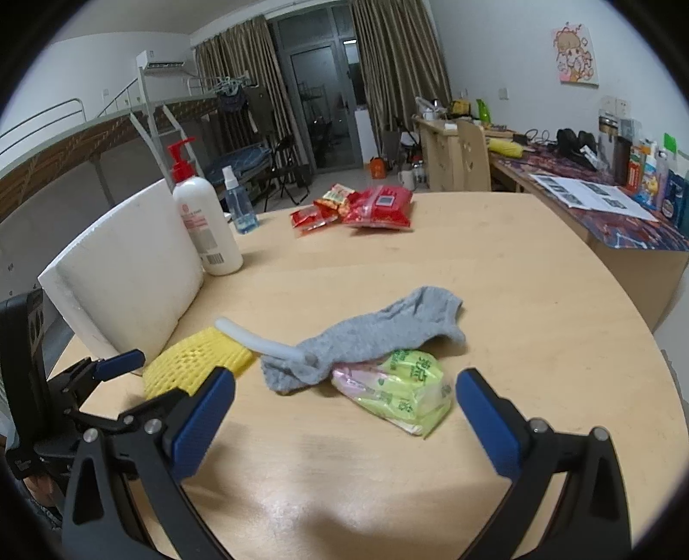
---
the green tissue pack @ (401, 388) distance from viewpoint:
15.5 cm
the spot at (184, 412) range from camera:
7.3 cm
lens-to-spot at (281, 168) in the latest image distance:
270.1 cm
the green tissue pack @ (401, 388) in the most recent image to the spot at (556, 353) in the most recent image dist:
14.0 cm
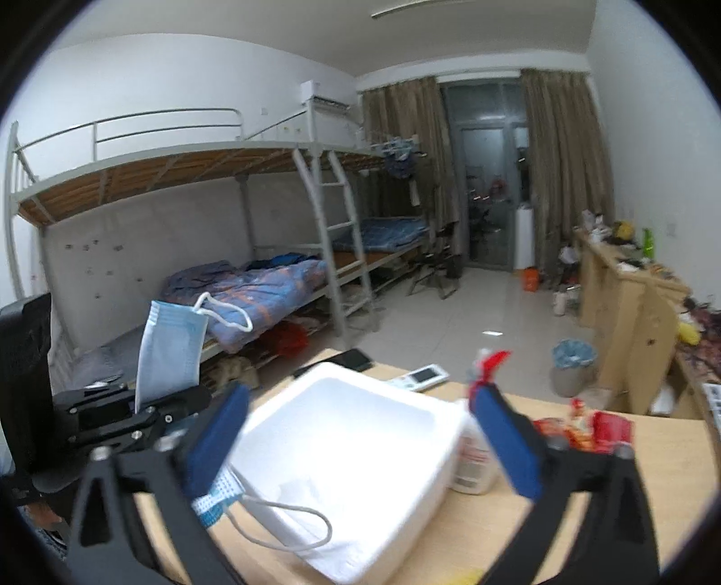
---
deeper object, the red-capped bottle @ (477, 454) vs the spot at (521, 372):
The spot at (521, 372)
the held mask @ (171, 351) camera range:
14.0 cm
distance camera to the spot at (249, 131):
219.0 cm
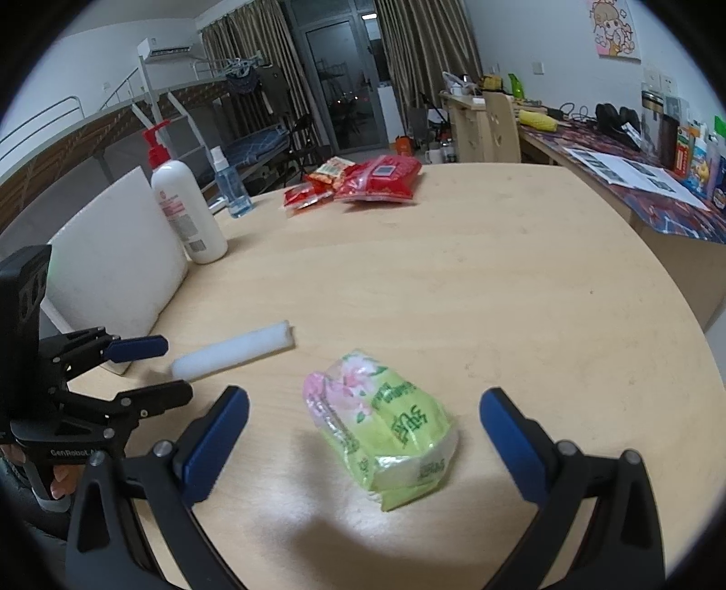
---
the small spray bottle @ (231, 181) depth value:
38.2 cm
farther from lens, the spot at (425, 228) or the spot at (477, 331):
The spot at (425, 228)
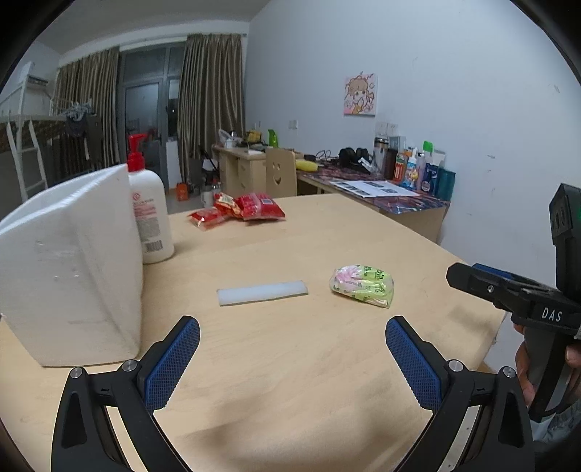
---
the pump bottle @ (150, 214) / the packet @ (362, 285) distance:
30.3 cm
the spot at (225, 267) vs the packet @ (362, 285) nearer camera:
The packet @ (362, 285)
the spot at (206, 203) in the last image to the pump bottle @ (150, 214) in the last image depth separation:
230.7 cm
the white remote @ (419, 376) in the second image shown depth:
50.2 cm
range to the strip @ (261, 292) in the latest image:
26.4 cm
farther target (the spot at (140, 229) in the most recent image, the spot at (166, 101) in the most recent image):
The spot at (166, 101) in the most recent image
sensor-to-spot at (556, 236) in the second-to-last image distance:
21.3 cm
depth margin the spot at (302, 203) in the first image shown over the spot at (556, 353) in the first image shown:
260.0 cm
